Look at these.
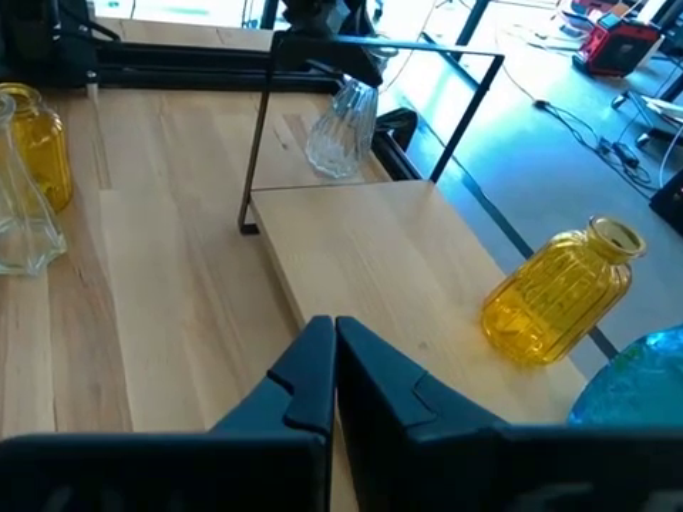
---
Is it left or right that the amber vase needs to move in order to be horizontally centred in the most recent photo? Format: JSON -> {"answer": "left"}
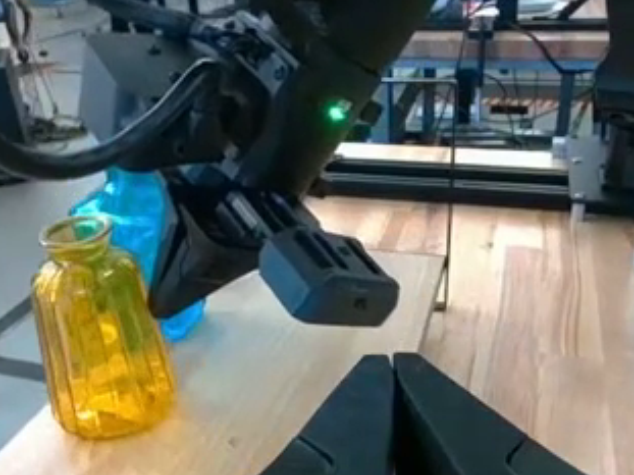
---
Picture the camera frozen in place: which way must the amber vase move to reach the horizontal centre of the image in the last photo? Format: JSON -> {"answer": "right"}
